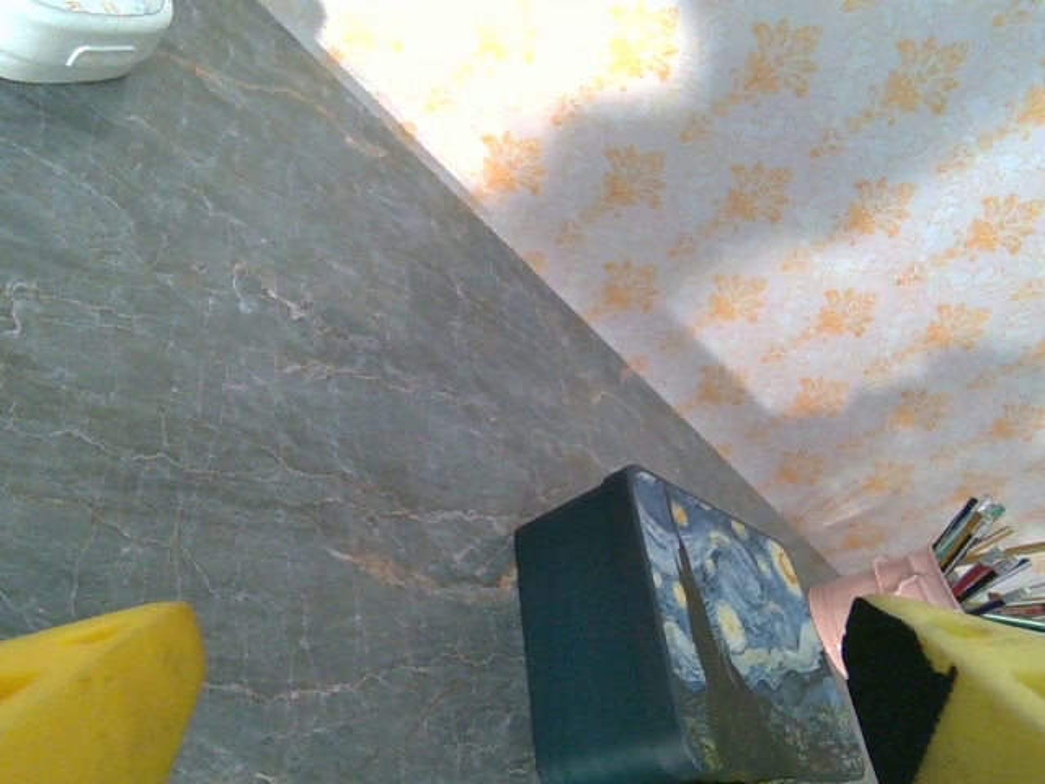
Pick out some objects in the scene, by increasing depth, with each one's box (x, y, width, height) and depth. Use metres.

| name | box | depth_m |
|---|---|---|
| dark green box | [516, 467, 348, 317] | 0.254 |
| pink pencil cup | [808, 546, 152, 130] | 0.538 |

